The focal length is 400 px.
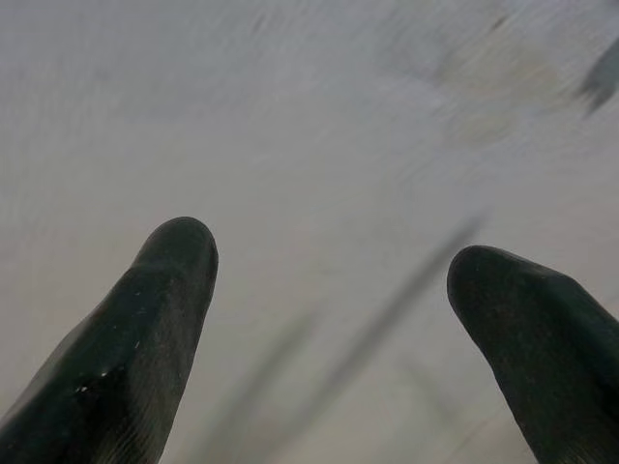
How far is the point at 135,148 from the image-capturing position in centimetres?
16.4

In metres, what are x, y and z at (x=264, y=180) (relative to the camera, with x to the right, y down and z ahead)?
(-0.023, -0.024, 0.188)

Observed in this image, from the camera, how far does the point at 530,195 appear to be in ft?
0.78

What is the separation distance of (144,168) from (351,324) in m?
0.18

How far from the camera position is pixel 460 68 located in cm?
17.2

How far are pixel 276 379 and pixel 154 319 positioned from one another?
269 mm

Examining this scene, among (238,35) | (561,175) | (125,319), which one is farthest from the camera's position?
(561,175)

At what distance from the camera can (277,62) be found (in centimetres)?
15.4

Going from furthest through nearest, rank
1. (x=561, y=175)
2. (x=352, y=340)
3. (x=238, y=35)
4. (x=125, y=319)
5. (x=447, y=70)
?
(x=352, y=340) > (x=561, y=175) > (x=447, y=70) > (x=238, y=35) > (x=125, y=319)

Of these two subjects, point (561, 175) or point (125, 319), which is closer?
point (125, 319)

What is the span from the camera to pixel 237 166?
0.590 feet

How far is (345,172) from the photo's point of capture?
0.20 meters

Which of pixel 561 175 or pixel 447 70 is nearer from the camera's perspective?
pixel 447 70

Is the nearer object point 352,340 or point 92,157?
point 92,157

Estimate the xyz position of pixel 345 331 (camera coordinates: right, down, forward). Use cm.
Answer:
(2.5, 7.4, 29.0)

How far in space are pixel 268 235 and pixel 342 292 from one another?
0.246 feet

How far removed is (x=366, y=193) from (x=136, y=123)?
0.11 metres

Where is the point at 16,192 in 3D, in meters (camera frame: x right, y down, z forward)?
(-0.124, -0.016, 0.165)

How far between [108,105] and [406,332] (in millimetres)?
255

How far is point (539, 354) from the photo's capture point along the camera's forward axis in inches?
2.78

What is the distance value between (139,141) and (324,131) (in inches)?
3.10

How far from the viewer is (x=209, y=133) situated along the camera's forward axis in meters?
0.17

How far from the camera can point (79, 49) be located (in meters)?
0.14
